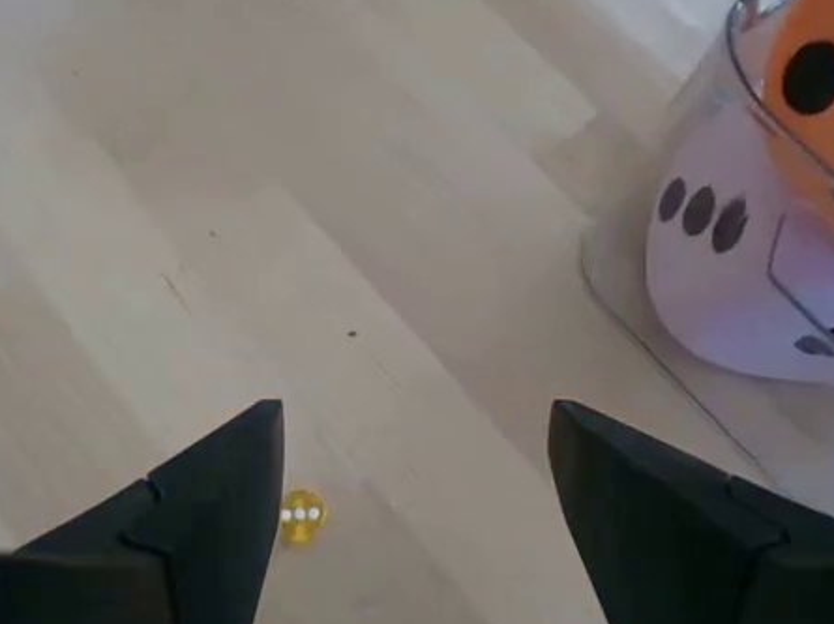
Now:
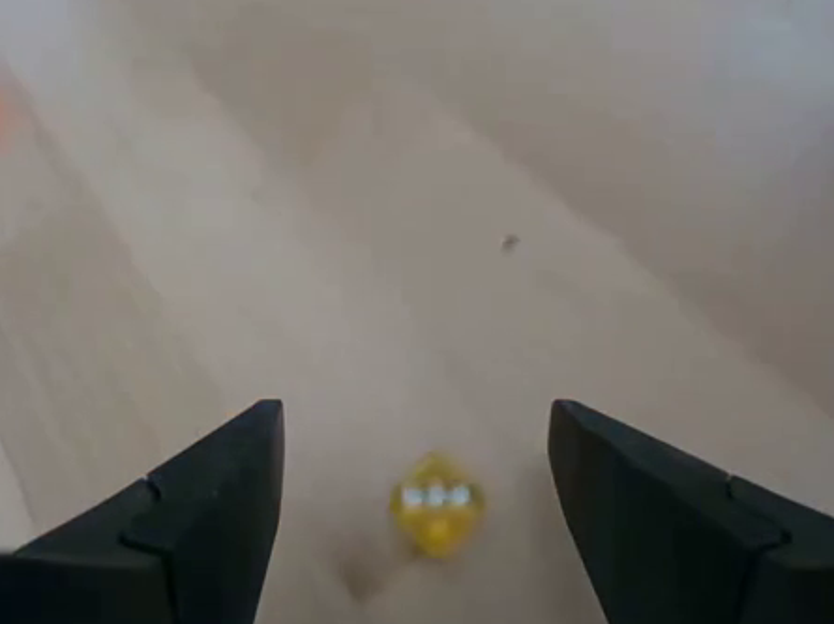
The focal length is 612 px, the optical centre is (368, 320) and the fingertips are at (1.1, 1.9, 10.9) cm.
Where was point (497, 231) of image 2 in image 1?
[344, 326]
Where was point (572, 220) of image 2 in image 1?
[394, 320]
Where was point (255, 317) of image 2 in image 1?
[174, 384]
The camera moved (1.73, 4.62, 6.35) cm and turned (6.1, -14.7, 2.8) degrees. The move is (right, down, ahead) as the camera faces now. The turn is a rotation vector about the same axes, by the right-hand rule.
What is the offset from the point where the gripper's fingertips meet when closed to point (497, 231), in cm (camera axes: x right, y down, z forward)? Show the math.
In image 1: (344, 326)
Lens distortion: small
Corrected for the turn = (344, 326) rotated by (-6.1, 14.7, -2.8) degrees = (506, 390)
Disparity in y = 390 - 231 = 159 px
Pixels from centre = 390 - 320 = 70 px
Depth = (focal length * move down - pixels from centre * move ahead) / disparity = (612 * 4.62 - 70 * 6.35) / 159 = (2827.44 - 444.5) / 159 = 2382.94 / 159 = 15.0 cm
Right of the camera = (x - centre x) * depth / focal length = (497 - 368) * 15.0 / 612 = 3.2 cm
Down from the camera = (y - centre y) * depth / focal length = (231 - 320) * 15.0 / 612 = -2.2 cm
Offset = (right, down, depth) - fingertips = (3.2, -2.2, 15.0) - (1.1, 1.9, 10.9) = (2.1, -4.1, 4.1) cm
Would the fingertips close on that exact spot? no
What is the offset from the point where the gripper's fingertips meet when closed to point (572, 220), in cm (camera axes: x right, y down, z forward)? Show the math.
In image 1: (394, 320)
Lens distortion: small
Corrected for the turn = (394, 320) rotated by (-6.1, 14.7, -2.8) degrees = (559, 382)
Disparity in y = 382 - 220 = 162 px
Pixels from centre = 382 - 320 = 62 px
Depth = (focal length * move down - pixels from centre * move ahead) / disparity = (612 * 4.62 - 62 * 6.35) / 162 = (2827.44 - 393.7) / 162 = 2433.74 / 162 = 15.0 cm
Right of the camera = (x - centre x) * depth / focal length = (572 - 368) * 15.0 / 612 = 5.0 cm
Down from the camera = (y - centre y) * depth / focal length = (220 - 320) * 15.0 / 612 = -2.5 cm
Offset = (right, down, depth) - fingertips = (5.0, -2.5, 15.0) - (1.1, 1.9, 10.9) = (3.9, -4.4, 4.1) cm
Would the fingertips close on that exact spot? no
